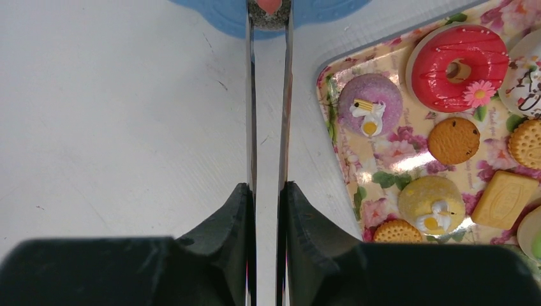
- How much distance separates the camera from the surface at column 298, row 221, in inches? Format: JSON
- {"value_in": 3.6}
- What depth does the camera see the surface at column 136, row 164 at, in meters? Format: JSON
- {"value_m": 0.321}
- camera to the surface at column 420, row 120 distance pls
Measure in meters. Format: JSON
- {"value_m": 0.249}
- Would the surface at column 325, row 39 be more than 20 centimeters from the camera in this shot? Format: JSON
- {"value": true}
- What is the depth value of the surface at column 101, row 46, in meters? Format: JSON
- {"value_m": 0.276}
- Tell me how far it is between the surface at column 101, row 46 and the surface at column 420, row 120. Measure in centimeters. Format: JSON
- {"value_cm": 31.9}
